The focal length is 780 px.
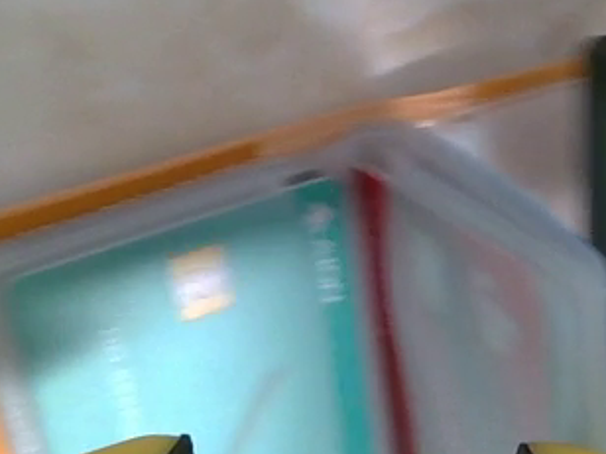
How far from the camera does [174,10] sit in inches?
4.61

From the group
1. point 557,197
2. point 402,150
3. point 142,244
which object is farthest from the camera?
point 557,197

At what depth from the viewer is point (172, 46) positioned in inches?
4.67

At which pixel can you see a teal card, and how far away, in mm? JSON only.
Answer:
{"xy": [207, 388], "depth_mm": 125}

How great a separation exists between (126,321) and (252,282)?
0.021 metres

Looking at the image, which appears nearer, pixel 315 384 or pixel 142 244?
pixel 142 244

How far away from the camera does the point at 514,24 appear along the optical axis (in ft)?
0.493

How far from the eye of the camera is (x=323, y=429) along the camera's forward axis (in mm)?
140

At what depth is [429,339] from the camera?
135 mm

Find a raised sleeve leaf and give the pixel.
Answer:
(500,368)

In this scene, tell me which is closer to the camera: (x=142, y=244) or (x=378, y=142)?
(x=142, y=244)

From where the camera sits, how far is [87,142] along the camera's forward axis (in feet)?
0.383

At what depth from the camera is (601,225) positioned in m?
0.112

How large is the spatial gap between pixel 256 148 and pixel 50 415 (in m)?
0.052

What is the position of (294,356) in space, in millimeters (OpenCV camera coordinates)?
(-1, 22, 132)

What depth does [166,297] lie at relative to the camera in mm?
118

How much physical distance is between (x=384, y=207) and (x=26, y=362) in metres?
0.061

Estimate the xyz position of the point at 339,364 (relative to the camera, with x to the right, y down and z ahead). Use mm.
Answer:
(7, 24, 138)

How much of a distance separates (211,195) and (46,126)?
26mm
